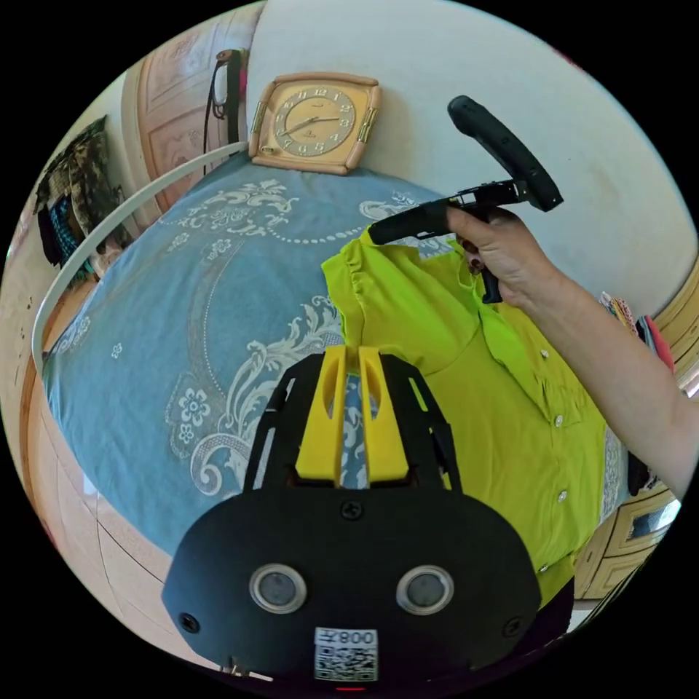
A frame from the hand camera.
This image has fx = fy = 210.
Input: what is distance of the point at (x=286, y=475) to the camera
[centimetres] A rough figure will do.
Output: 6
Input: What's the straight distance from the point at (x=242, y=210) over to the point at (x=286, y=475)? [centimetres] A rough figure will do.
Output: 50
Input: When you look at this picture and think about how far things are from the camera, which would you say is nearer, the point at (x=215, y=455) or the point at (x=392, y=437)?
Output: point at (x=392, y=437)
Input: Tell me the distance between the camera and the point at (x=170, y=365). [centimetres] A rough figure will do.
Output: 19
